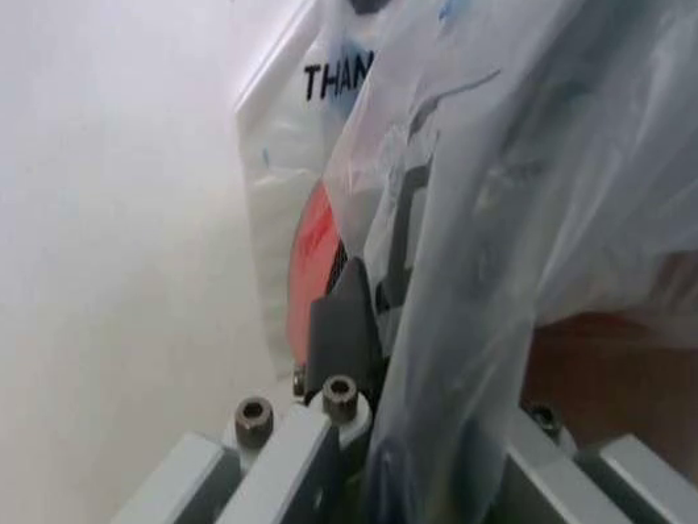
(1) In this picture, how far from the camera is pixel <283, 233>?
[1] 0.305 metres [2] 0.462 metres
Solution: [2]
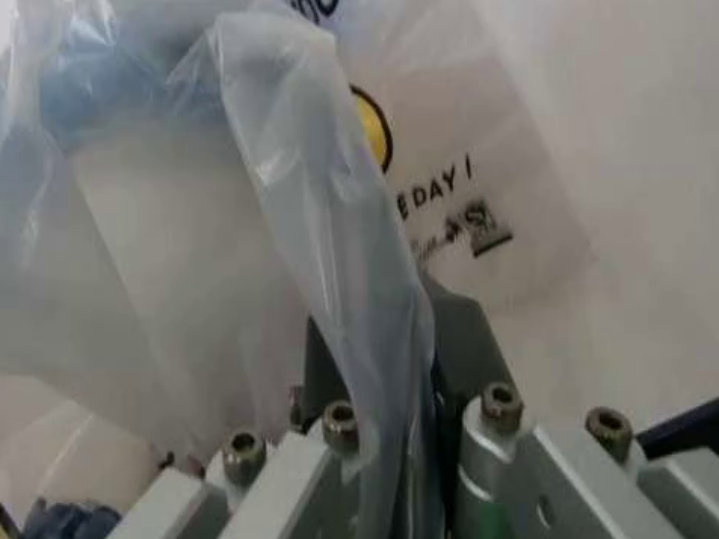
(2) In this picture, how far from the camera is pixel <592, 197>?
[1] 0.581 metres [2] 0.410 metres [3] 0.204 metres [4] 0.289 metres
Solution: [2]
